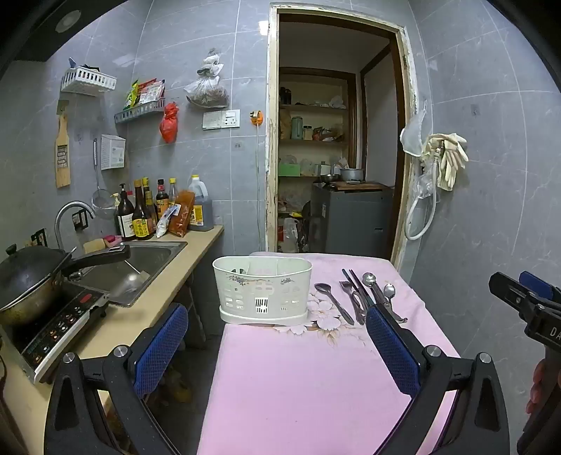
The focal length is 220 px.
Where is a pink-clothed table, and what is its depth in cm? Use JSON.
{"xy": [298, 385], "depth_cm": 28.5}
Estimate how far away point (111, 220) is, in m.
0.777
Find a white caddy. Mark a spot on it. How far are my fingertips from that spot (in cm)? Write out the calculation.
Where the fingertips would meet: at (277, 299), depth ≈ 13.1 cm
White caddy: at (263, 291), depth ≈ 38.0 cm
Forward = object depth − fingertip depth = 38.0 − 13.1 = 24.9 cm
Right of the fingertips ≈ -2.5 cm
Down from the fingertips ≈ 5.0 cm
Straight-line distance = √(forward² + right² + down²) = √(24.9² + (-2.5)² + 5.0²) = 25.5 cm
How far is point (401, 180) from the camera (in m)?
0.969
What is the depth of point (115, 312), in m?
0.384
